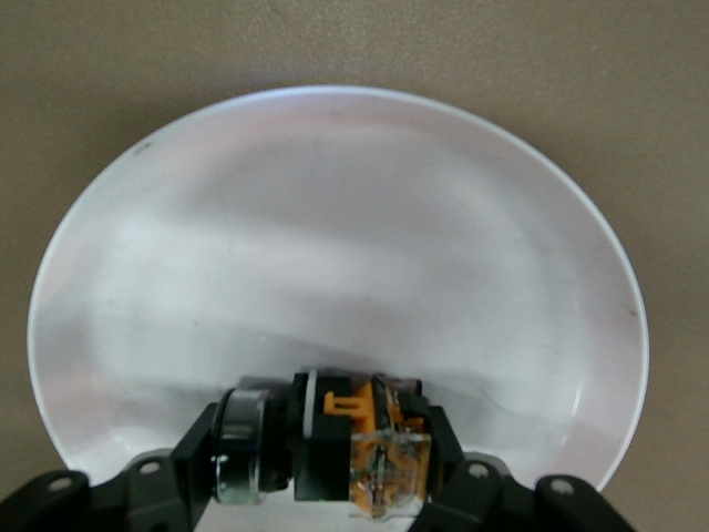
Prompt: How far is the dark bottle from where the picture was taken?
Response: There isn't a dark bottle in this view.

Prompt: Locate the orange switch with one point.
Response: (363, 408)

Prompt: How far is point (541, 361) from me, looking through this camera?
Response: Looking through the camera, point (541, 361) is about 14.3 cm away.

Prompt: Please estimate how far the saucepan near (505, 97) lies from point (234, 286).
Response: I can't spot any saucepan.

